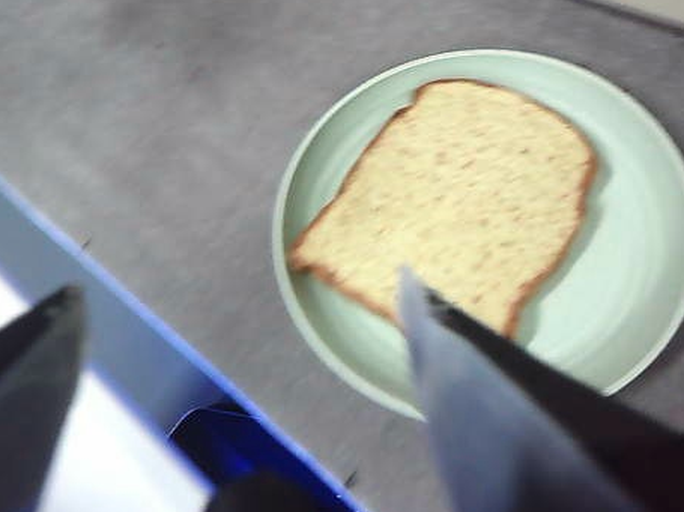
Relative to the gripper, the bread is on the right.
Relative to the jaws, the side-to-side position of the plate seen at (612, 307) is 6.7 in to the right.
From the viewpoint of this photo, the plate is 12.5 in away.
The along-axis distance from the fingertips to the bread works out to 8.0 in.
